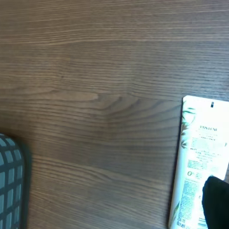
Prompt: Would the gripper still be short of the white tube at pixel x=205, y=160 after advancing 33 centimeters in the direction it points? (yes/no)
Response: no

